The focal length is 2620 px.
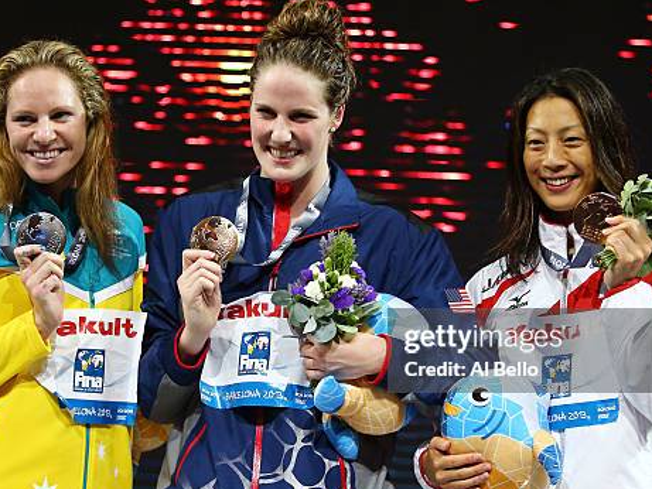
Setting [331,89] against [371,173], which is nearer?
[331,89]

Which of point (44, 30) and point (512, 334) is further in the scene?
point (44, 30)

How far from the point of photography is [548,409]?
5588 millimetres

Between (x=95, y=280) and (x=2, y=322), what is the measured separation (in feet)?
0.81

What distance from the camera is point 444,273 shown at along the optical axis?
5.38 meters

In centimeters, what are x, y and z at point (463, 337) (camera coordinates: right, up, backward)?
(28, -19, -526)

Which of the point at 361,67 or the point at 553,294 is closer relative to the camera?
the point at 553,294

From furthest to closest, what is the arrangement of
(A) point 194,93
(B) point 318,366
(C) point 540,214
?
(A) point 194,93 → (C) point 540,214 → (B) point 318,366

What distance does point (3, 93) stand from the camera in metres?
5.66

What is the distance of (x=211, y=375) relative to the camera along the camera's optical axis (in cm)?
522

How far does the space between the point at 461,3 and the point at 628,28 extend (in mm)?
515

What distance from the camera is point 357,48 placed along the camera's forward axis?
26.0 ft

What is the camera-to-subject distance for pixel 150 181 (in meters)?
7.87

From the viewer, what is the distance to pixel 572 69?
20.1ft

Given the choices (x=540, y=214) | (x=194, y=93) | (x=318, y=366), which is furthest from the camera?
(x=194, y=93)

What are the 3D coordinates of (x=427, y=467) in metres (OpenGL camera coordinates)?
(0.21, -0.47, -5.48)

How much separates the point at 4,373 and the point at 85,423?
0.27 m

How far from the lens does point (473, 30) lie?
7955 millimetres

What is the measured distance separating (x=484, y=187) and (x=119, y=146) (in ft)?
3.65

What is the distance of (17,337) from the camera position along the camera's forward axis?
17.2 ft

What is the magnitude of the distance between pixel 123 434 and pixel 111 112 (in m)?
0.81

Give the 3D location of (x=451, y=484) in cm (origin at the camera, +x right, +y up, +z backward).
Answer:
(25, -48, -526)

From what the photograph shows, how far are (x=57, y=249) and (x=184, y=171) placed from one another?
2573 millimetres
